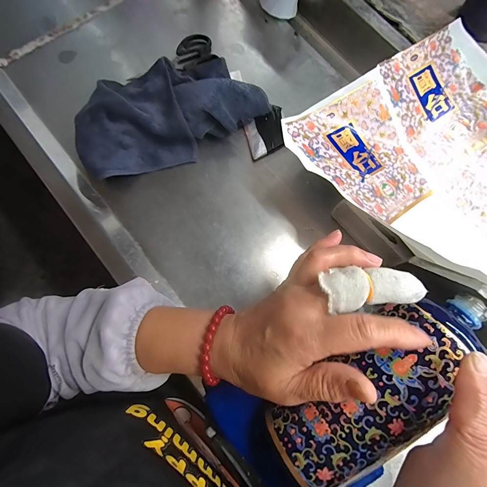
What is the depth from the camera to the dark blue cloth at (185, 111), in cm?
35.6
